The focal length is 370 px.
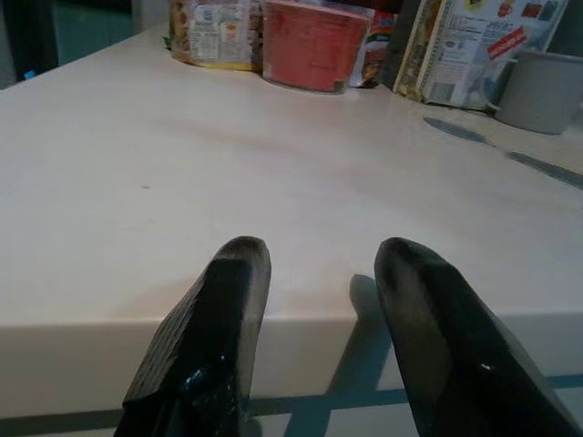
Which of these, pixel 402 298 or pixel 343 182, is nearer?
pixel 402 298

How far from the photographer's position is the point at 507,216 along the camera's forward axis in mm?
193

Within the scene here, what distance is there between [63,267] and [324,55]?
0.370 meters

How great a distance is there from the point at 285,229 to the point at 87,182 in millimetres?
85

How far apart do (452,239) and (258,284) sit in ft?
0.339

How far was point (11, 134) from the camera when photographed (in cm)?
18.4

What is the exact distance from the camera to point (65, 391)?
94mm

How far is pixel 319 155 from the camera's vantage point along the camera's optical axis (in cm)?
23.2

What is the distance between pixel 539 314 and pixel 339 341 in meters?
0.070

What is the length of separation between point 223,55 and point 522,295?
44.5 centimetres

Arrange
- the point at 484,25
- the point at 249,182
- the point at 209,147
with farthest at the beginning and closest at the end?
the point at 484,25 > the point at 209,147 > the point at 249,182

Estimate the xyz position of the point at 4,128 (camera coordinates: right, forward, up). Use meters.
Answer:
(-0.150, 0.190, 0.047)

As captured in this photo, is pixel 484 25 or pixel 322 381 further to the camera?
pixel 484 25

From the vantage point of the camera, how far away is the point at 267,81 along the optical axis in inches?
17.59

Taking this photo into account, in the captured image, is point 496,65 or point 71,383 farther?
point 496,65

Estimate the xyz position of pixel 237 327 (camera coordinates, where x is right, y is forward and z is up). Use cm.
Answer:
(-1.0, 6.6, -1.9)

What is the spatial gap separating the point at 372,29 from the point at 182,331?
0.504 m

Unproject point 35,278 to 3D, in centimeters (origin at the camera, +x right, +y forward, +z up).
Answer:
(-6.9, 9.9, -1.6)

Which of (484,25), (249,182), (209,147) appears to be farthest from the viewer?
(484,25)

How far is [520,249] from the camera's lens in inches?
6.33

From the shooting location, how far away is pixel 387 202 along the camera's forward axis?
18.3cm

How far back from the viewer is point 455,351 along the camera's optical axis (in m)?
0.062

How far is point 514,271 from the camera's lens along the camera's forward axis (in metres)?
0.143
